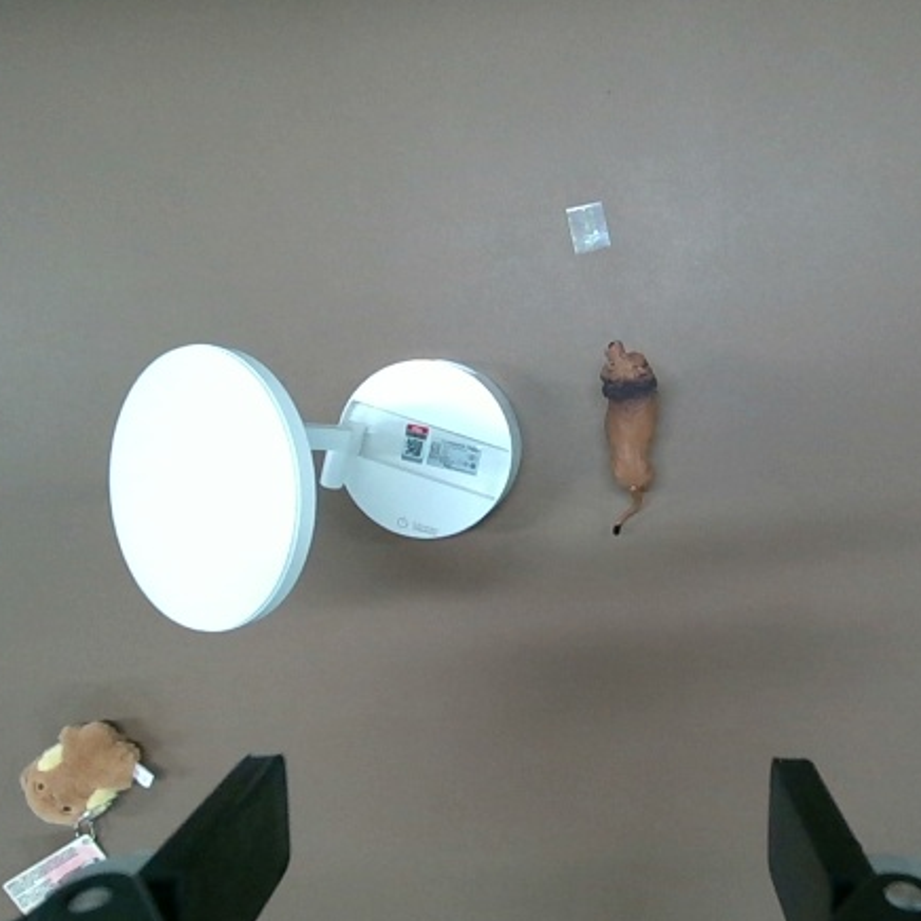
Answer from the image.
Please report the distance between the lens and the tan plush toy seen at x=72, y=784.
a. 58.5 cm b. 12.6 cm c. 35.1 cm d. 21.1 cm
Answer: a.
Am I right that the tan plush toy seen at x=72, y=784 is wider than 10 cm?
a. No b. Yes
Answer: a.
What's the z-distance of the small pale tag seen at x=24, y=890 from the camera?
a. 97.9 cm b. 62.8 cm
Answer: b.
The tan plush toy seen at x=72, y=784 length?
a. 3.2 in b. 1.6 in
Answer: a.
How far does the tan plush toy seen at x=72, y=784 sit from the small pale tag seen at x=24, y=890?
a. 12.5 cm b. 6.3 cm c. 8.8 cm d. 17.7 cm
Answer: a.
